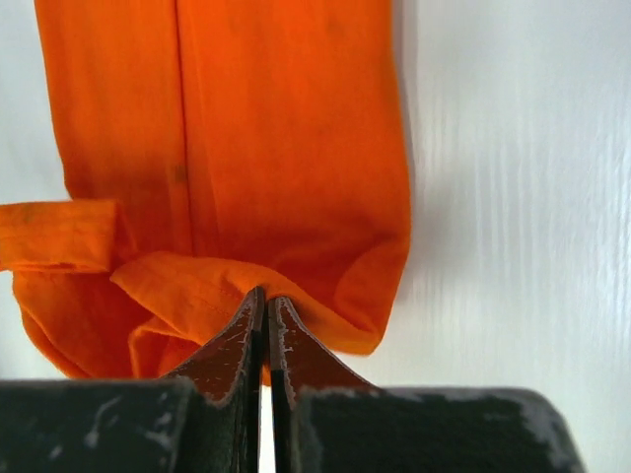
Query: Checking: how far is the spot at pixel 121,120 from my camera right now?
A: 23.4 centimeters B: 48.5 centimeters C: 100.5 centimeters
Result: A
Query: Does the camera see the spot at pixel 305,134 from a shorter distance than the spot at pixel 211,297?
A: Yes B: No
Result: B
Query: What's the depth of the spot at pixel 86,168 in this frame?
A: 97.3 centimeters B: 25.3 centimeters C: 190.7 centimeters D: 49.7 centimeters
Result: B
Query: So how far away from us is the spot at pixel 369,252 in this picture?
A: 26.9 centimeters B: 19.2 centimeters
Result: B
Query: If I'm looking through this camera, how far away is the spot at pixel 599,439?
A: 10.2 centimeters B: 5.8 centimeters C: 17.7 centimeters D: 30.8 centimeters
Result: C
